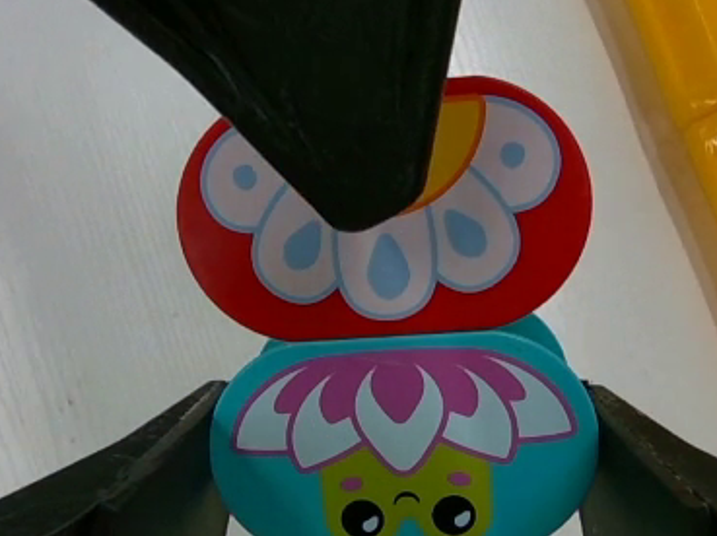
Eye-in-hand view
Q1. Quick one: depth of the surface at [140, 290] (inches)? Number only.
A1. 12.8

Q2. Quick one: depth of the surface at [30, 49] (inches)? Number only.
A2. 13.4

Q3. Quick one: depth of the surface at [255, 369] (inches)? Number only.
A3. 4.8

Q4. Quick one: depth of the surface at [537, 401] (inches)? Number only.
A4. 4.6

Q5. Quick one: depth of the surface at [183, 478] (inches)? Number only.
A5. 4.5

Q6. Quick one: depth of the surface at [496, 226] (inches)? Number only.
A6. 4.5

